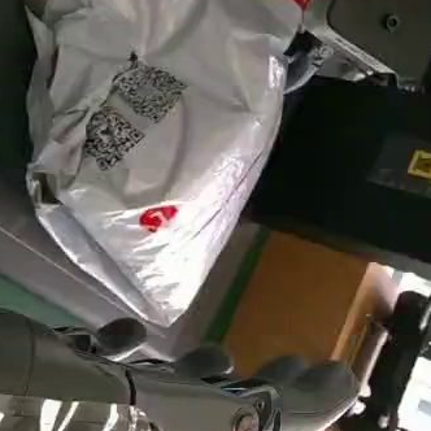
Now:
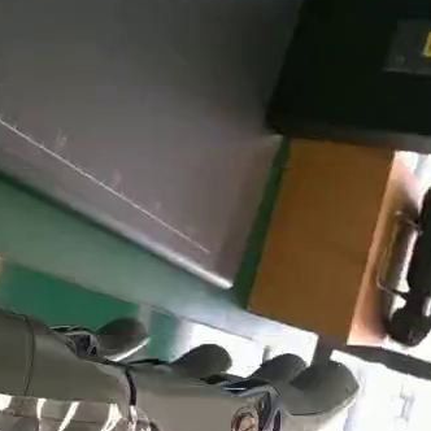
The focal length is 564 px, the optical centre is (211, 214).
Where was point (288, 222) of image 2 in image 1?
[256, 309]
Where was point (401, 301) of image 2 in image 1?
[360, 406]
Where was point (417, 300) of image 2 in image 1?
[375, 409]
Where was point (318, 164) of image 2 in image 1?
[294, 254]
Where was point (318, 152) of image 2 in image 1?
[296, 243]
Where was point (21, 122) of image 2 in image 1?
out of view
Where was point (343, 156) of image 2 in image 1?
[319, 251]
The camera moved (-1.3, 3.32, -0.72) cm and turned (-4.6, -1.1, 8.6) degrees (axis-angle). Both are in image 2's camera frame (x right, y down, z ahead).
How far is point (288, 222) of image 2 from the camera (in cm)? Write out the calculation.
Same point in image 1: (256, 309)
Lens distortion: small
With the camera's turn undone = (256, 309) rotated by (4.6, 1.1, -8.6) degrees = (277, 255)
Parallax in y = 255 - 222 = 33 px
Pixels from centre = 255 - 214 = 41 px
Depth = (focal length · move down - pixels from centre · move ahead) / parallax = (564 · 3.32 - 41 · (-0.72)) / 33 = (1872.48 - (-29.52)) / 33 = 1902 / 33 = 57.6 cm
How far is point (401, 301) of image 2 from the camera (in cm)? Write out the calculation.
Same point in image 1: (360, 406)
Lens distortion: small
With the camera's turn undone = (360, 406) rotated by (4.6, 1.1, -8.6) degrees = (391, 333)
Parallax in y = 333 - 301 = 32 px
Pixels from centre = 333 - 214 = 119 px
Depth = (focal length · move down - pixels from centre · move ahead) / parallax = (564 · 3.32 - 119 · (-0.72)) / 32 = (1872.48 - (-85.68)) / 32 = 1958.16 / 32 = 61.2 cm
